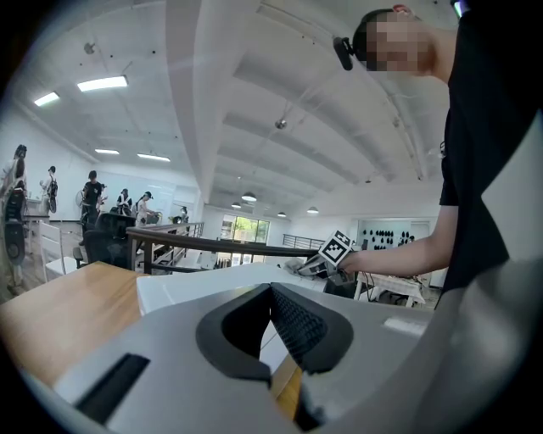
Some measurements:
The range from the camera to point [220, 150] is 3.89 m.
The range from the camera to point [345, 134] is 2.47 m.
The range from the camera to point [276, 228] is 6.08 m.
The range from the camera to point [335, 140] is 2.96 m.
The range from the camera to point [334, 120] is 2.30 m.
